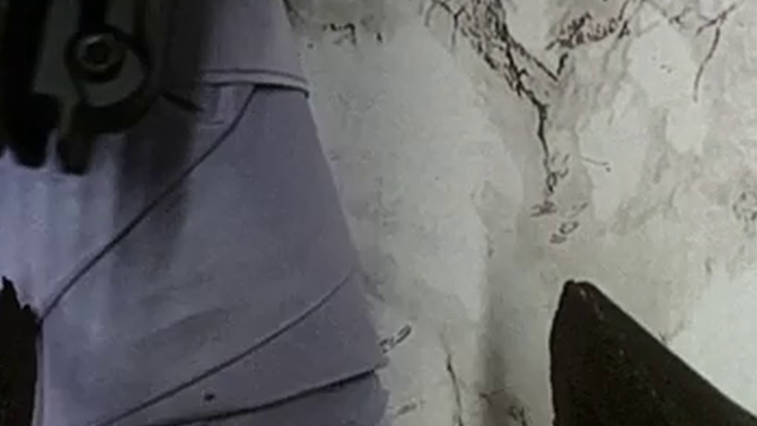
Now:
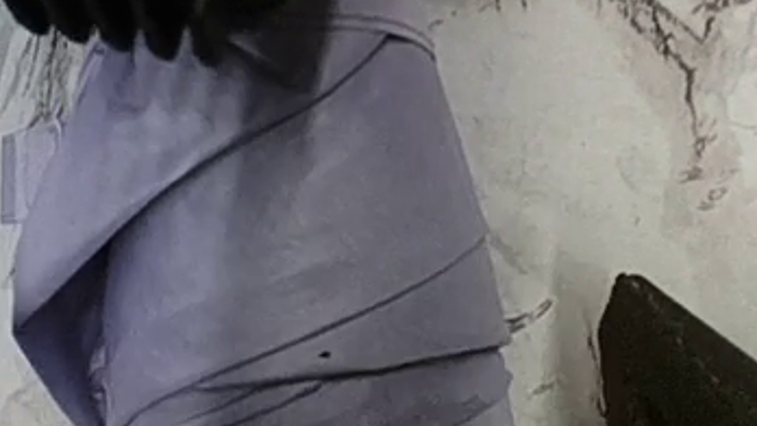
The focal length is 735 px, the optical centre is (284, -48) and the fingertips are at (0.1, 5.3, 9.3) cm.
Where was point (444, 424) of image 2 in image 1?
out of view
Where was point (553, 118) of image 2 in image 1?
[408, 153]
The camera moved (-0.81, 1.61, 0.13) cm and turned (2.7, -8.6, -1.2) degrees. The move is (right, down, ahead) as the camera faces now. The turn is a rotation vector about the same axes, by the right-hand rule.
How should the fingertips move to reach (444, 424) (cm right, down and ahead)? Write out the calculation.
Match in image 1: out of view, so can't triangulate
Depth ≈ 9.4 cm
Right of the camera ≈ 2.4 cm
Down from the camera ≈ 7.1 cm
From the fingertips = (right, down, depth) − fingertips = (2.4, 7.1, 9.4) − (0.1, 5.3, 9.3) = (2.3, 1.8, 0.1) cm
Would the fingertips close on that exact spot? maybe
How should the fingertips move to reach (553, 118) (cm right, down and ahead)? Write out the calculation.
Match in image 1: (408, 153)
Lens distortion: large, but it has little effect on this depth
Without the rotation = (408, 153) rotated by (-2.7, 8.6, 1.2) degrees = (523, 203)
Parallax in y = 203 − 118 = 85 px
Pixels from centre = 203 − (-48) = 251 px
Depth = (focal length × move down − pixels from centre × move ahead) ÷ parallax = (735 × 1.61 − 251 × 0.13) ÷ 85 = (1183.35 − 32.63) ÷ 85 = 1150.72 ÷ 85 = 13.5 cm
Right of the camera ≈ 5.3 cm
Down from the camera ≈ 3.3 cm
From the fingertips = (right, down, depth) − fingertips = (5.3, 3.3, 13.5) − (0.1, 5.3, 9.3) = (5.2, -2.0, 4.2) cm
Would the fingertips close on that exact spot? no
